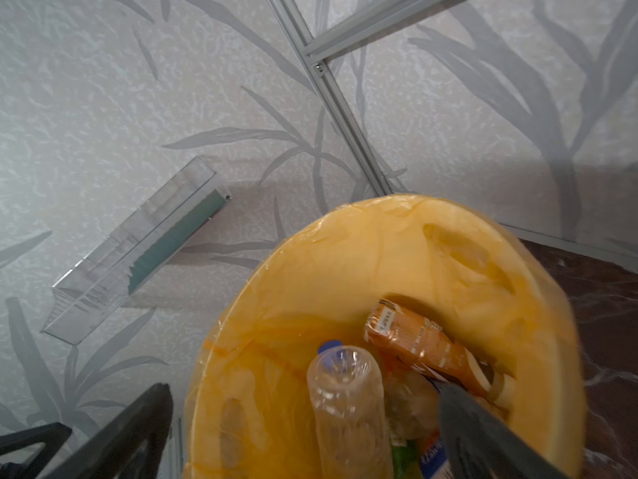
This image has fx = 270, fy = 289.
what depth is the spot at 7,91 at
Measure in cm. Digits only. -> 37.6
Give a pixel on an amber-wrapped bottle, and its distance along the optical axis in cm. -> 417,340, 31.2 centimeters
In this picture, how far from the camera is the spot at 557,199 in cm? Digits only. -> 42.7
